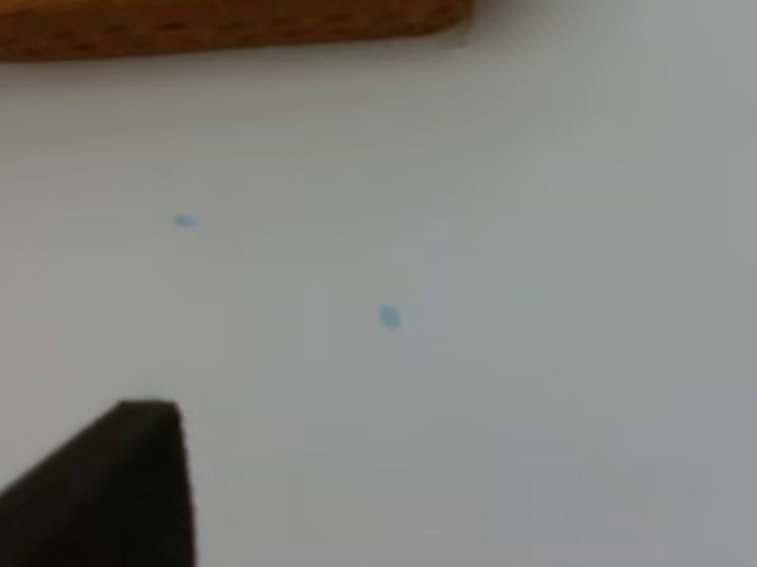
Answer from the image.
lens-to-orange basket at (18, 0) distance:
467 millimeters
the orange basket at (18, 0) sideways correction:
left 216 millimeters
